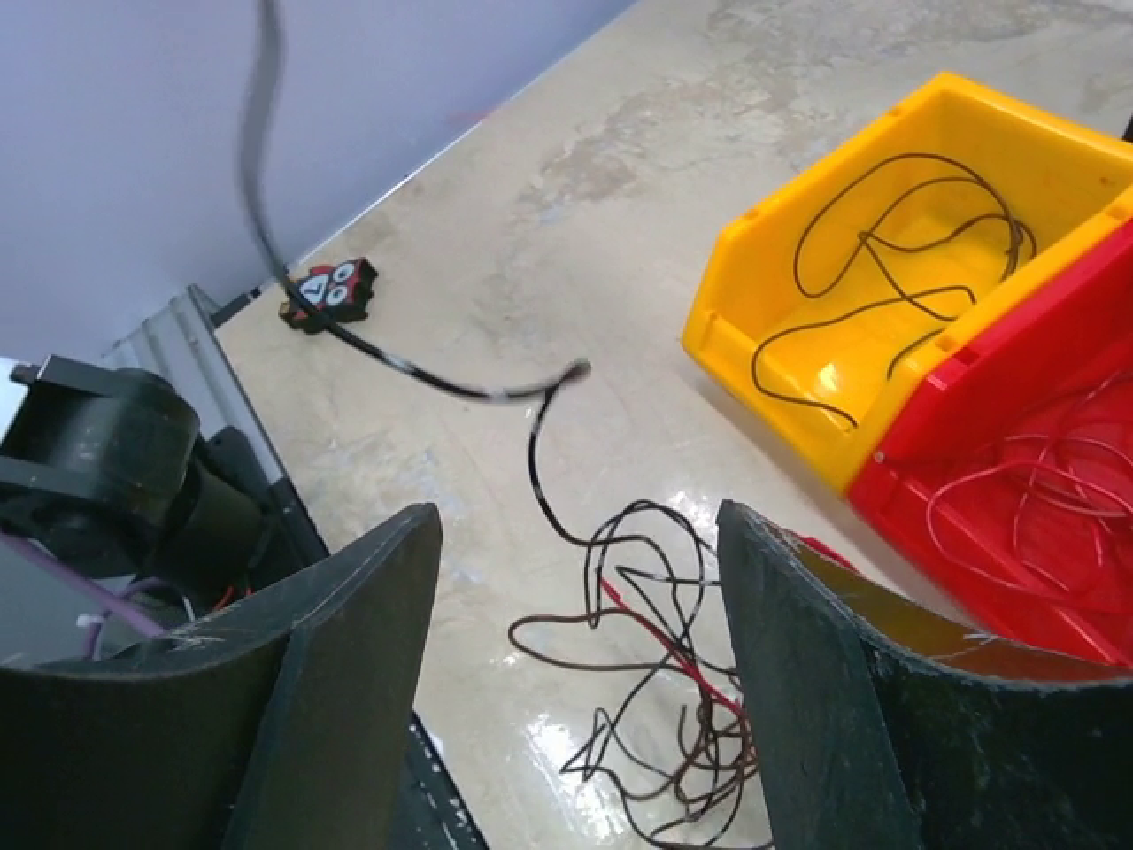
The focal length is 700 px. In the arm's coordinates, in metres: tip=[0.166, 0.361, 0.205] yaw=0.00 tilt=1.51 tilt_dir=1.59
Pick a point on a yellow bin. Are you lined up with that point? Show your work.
Yellow bin: pixel (811, 323)
Where the gripper would land, going straight down: (726, 725)
Error right in the image: about 0.073 m
Error up in the image: about 0.198 m
Image right, in the arm's axes = (cos(yaw), sin(yaw)) = (cos(0.00), sin(0.00)) = (1.000, 0.000)
Image up, in the arm's axes = (-sin(yaw), cos(yaw)) = (0.000, 1.000)
Move = error right * image right + error up * image up = 0.073 * (1.000, 0.000) + 0.198 * (0.000, 1.000) = (0.073, 0.198) m
New position = tip + move = (0.166, 0.361) + (0.073, 0.198) = (0.239, 0.559) m
Length of the move = sqrt(0.073^2 + 0.198^2) = 0.211 m
Lined up (within 0.02 m)? 0.211 >= 0.02, so no
